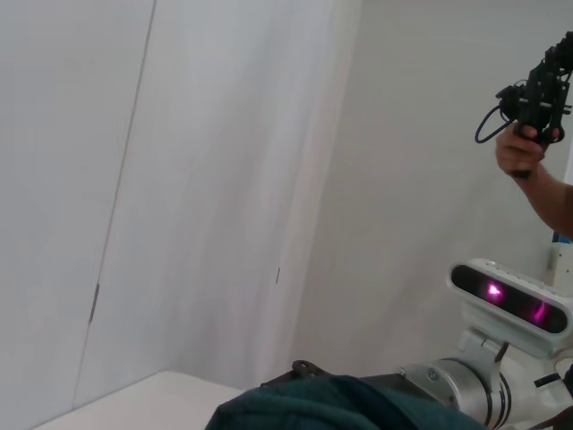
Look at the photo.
> Need to know if the spot at (290, 349) is further from the camera than the spot at (37, 312).
Yes
> Could you tell me how far apart the spot at (290, 349) and the spot at (364, 92) really are, in mm? Roughly is fine.
743 millimetres
> I want to know how far the spot at (119, 142) is from the camera. Use mm. Roughly is fine.
567 millimetres
> How far is it from the spot at (37, 312) over to the spot at (119, 142), in mm? Roughly is fine.
185 millimetres
> Distance of the spot at (243, 239) from the lens, in mm? Roughly is fine.
971 millimetres
> Work out how far the spot at (235, 32) is from the camera's viewpoint. Use mm. Roughly is fine.
779 millimetres
